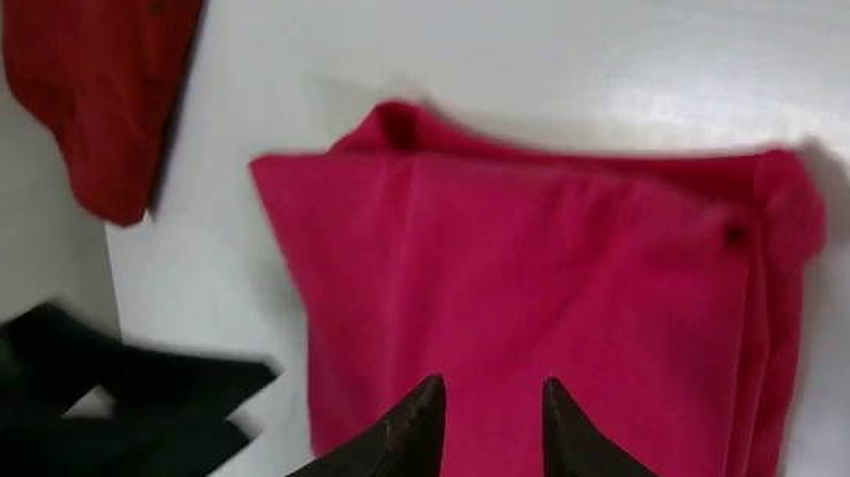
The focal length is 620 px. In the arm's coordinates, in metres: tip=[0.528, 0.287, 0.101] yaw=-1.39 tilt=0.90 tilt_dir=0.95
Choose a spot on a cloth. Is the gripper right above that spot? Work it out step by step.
Cloth: pixel (465, 257)
Going straight down, the gripper lands at: (629, 330)
Error right in the picture: about -0.069 m
Error up in the picture: about 0.016 m
Picture right, in the arm's axes = (cos(yaw), sin(yaw)) = (cos(-1.39), sin(-1.39)) = (0.180, -0.984)
Picture up, in the arm's axes = (-sin(yaw), cos(yaw)) = (0.984, 0.180)
Move = error right * picture right + error up * picture up = -0.069 * (0.180, -0.984) + 0.016 * (0.984, 0.180) = (0.003, 0.071) m
Goal = tip + move = (0.528, 0.287) + (0.003, 0.071) = (0.531, 0.358) m
Distance to move = sqrt(0.003^2 + 0.071^2) = 0.071 m
Lined up (within 0.02 m)? 0.071 >= 0.02, so no
